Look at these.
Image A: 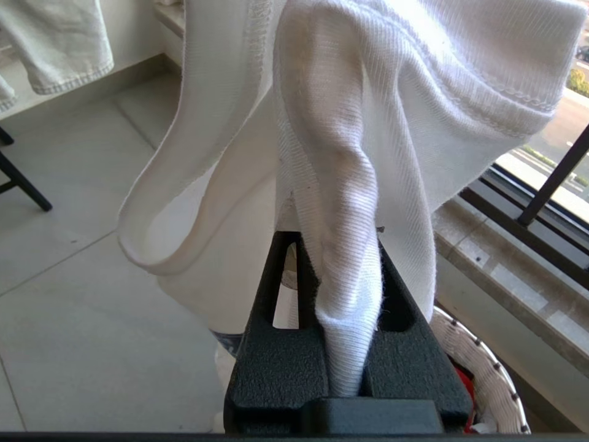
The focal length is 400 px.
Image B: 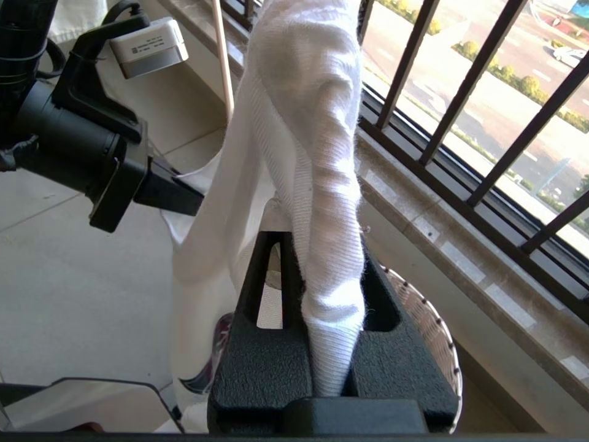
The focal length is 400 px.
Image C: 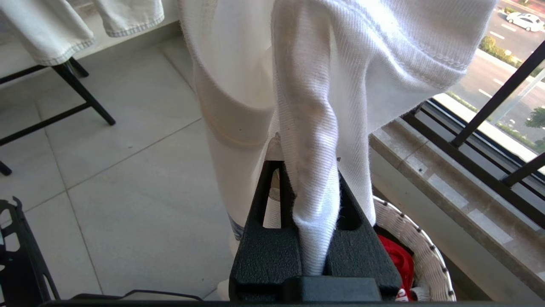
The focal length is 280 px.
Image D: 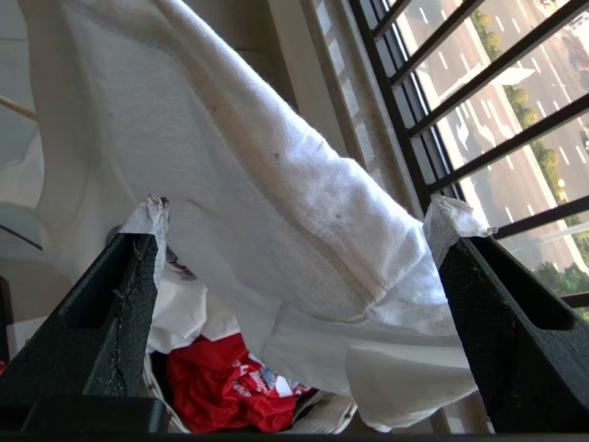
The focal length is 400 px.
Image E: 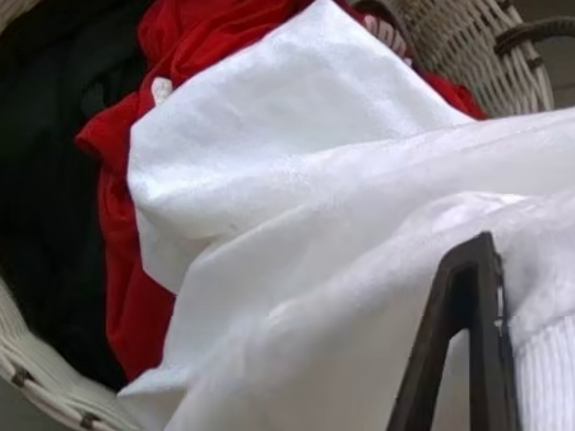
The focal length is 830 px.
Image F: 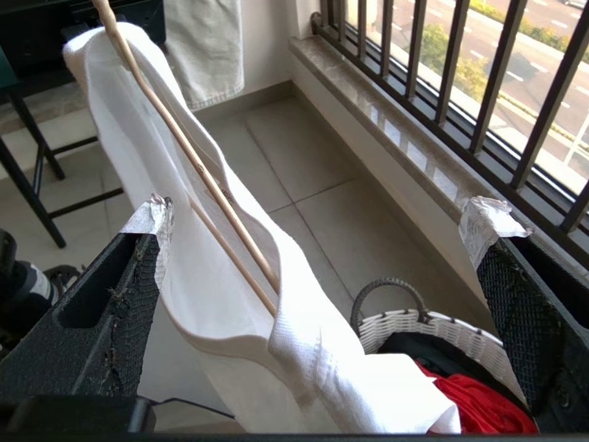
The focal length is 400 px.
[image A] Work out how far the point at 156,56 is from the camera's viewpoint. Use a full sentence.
Looking through the camera, the point at 156,56 is about 145.5 cm away.
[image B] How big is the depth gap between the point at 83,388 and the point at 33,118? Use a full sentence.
The camera's distance to the point at 83,388 is greater than its distance to the point at 33,118 by 35.1 cm.
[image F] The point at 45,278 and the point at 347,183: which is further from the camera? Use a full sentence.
Comparing the point at 347,183 and the point at 45,278, the more distant object is the point at 347,183.
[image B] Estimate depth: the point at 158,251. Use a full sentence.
The estimated depth of the point at 158,251 from the camera is 105.1 cm.
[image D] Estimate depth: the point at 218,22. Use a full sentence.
From where the picture was taken, the point at 218,22 is about 114.2 cm away.
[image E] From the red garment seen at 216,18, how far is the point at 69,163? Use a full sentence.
The point at 69,163 lies at a distance from the red garment seen at 216,18 of about 12.3 cm.
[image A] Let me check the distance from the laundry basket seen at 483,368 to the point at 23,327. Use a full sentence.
The distance of the laundry basket seen at 483,368 from the point at 23,327 is about 104.8 cm.
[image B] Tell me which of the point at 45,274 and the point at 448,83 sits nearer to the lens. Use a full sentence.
When the point at 45,274 and the point at 448,83 are compared by distance to the camera, the closer is the point at 448,83.
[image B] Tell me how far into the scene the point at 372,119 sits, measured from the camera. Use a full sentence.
The distance between the lens and the point at 372,119 is 87.9 cm.
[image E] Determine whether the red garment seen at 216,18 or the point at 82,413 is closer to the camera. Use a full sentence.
Comparing how far the red garment seen at 216,18 and the point at 82,413 are from the camera, the nearer is the point at 82,413.
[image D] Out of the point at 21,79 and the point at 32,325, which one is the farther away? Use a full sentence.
Depth comparison of the point at 21,79 and the point at 32,325: the farther is the point at 21,79.
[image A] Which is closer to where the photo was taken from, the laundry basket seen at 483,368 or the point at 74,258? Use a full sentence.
Between the laundry basket seen at 483,368 and the point at 74,258, the one that comes first in depth is the laundry basket seen at 483,368.
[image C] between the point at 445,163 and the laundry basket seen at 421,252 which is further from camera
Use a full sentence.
Ranking the point at 445,163 and the laundry basket seen at 421,252 by depth, the farther comes out as the point at 445,163.
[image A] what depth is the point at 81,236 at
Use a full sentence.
The point at 81,236 lies at roughly 113.6 cm from the camera.
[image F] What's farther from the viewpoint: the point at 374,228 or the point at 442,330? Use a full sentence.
When the point at 374,228 and the point at 442,330 are compared by camera distance, the farther is the point at 374,228.
